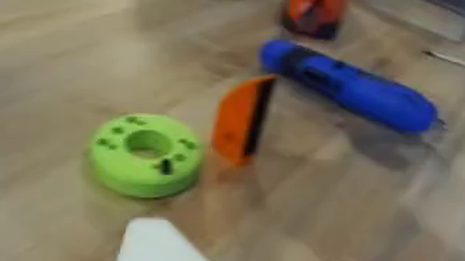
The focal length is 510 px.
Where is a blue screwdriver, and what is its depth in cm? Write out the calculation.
Location: (369, 95)
Edges: (260, 50), (434, 121)
Span in the image = sqrt((434 - 260)**2 + (121 - 50)**2) = 188 px
True span ~ 20.3 cm
Depth = focal length * true span / span in the image = 510 * 20.3 / 188 = 55.1 cm
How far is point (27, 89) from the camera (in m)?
0.467
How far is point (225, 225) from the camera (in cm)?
38.7
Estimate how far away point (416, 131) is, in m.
0.533
